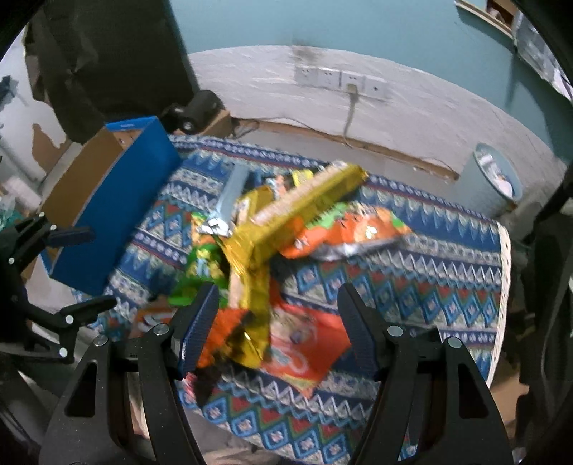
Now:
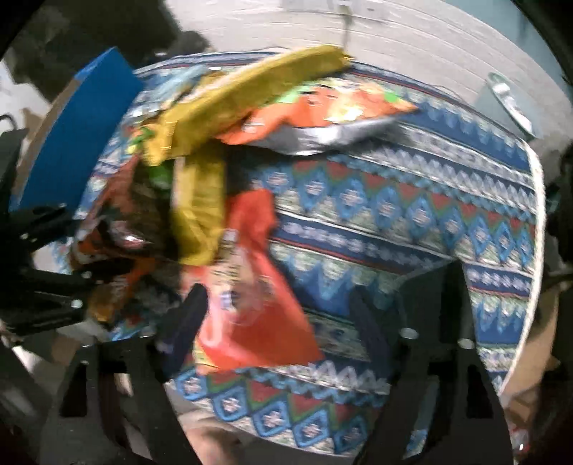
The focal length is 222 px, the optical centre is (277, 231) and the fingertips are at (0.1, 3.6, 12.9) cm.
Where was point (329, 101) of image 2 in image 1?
[354, 225]
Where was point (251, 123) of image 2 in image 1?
[302, 241]
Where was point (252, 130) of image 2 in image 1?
[302, 246]
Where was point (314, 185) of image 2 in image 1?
[335, 281]
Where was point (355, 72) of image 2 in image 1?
[370, 185]
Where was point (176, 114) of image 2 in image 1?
[253, 234]
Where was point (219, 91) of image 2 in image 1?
[283, 217]
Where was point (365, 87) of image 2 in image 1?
[379, 213]
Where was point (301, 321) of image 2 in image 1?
[326, 374]
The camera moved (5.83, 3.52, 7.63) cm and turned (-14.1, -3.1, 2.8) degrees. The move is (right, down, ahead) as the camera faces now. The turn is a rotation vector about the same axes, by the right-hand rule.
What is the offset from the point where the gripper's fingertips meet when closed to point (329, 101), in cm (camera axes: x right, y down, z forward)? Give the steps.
Match in image 1: (354, 225)
Lens distortion: too large to triangulate
Depth by eye ≈ 15.6 cm
Right of the camera ≈ 4.3 cm
Down from the camera ≈ -10.7 cm
Offset = (right, down, depth) - fingertips = (4.3, -10.7, 15.6) - (0.1, 3.6, 12.9) = (4.2, -14.3, 2.7) cm
Would the fingertips close on that exact spot? no
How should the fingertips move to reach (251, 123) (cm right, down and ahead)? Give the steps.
Match in image 1: (302, 241)
Lens distortion: small
Corrected for the turn = (302, 241) rotated by (14.1, 3.1, -2.8) degrees = (314, 184)
Parallax in x = 314 - 251 = 63 px
Pixels from centre = 314 - 277 = 37 px
Depth = (focal length × move right - pixels from centre × move ahead) / parallax = (222 × 5.83 - 37 × 7.63) / 63 = (1294.26 - 282.31) / 63 = 1011.95 / 63 = 16.1 cm
Right of the camera ≈ -2.0 cm
Down from the camera ≈ -8.7 cm
Offset = (right, down, depth) - fingertips = (-2.0, -8.7, 16.1) - (0.1, 3.6, 12.9) = (-2.1, -12.3, 3.2) cm
Would the fingertips close on that exact spot? no
